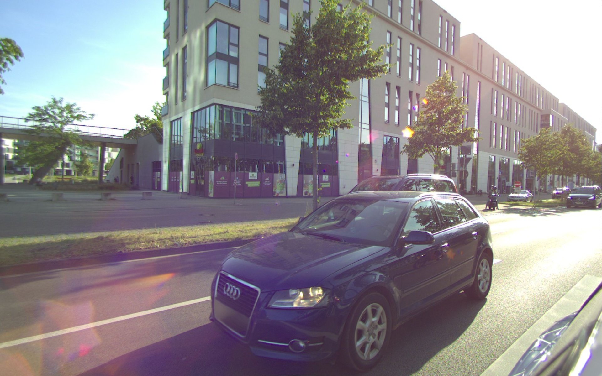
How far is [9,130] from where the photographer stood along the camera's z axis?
3351 cm

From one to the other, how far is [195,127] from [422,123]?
17270mm

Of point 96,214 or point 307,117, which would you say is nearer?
point 307,117

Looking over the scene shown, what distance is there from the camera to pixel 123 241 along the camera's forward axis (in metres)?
6.73

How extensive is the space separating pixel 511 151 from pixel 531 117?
50.1 ft

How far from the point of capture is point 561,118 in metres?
79.4

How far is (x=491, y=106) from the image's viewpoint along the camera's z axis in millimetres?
54948

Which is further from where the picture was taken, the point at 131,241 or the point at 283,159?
the point at 283,159

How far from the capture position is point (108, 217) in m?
12.8

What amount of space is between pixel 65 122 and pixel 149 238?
113ft

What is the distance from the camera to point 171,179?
30.4 m

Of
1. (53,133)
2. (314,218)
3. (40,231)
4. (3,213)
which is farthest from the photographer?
(53,133)

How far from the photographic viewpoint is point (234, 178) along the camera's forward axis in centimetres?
1992

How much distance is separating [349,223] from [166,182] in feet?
97.9

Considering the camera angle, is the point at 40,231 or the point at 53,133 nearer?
the point at 40,231

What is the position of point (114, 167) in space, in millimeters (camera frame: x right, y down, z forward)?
(-31826, -2820, 54286)

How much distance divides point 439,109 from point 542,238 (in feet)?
32.1

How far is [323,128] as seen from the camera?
36.1 ft

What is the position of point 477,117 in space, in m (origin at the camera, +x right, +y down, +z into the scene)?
(29.63, -10.57, 51.23)

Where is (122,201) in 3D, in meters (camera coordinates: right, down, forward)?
(-10.32, 1.00, 18.40)

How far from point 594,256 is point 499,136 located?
2384 inches

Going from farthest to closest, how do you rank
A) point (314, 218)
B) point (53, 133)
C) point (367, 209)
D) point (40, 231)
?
point (53, 133) > point (40, 231) > point (367, 209) > point (314, 218)

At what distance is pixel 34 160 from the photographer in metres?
29.5
